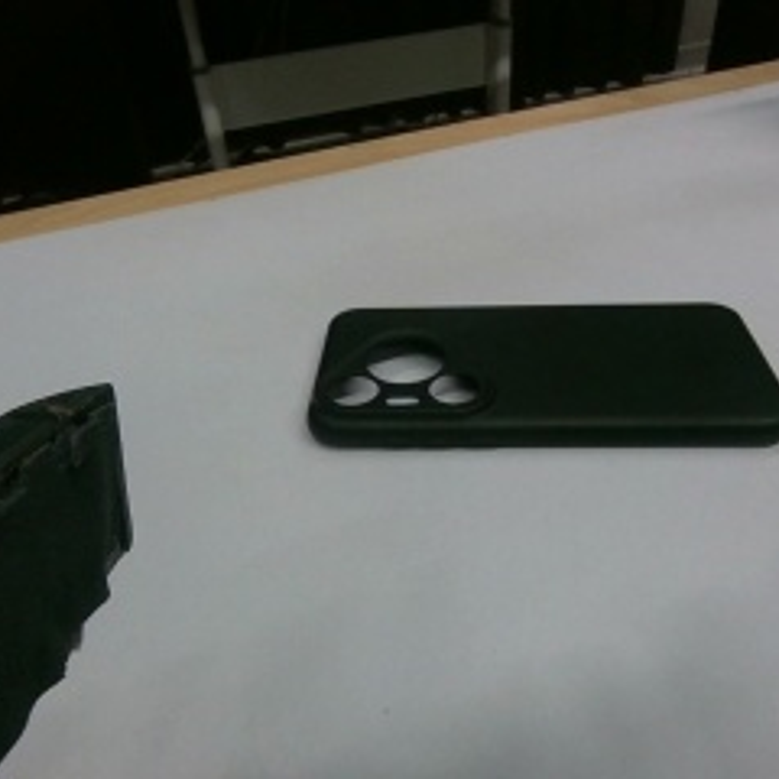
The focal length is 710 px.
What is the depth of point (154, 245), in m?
0.375
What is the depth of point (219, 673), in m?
0.180
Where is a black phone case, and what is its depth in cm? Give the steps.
Pixel: (524, 374)
Endpoints: (318, 379), (770, 372)
Span in pixels = sqrt((770 - 318)^2 + (379 - 372)^2) = 452 px
Actual span: about 16.0 cm
Distance from the camera = focal length * actual span / span in pixels = 710 * 16.0 / 452 = 25.1 cm
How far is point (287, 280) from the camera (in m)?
0.337
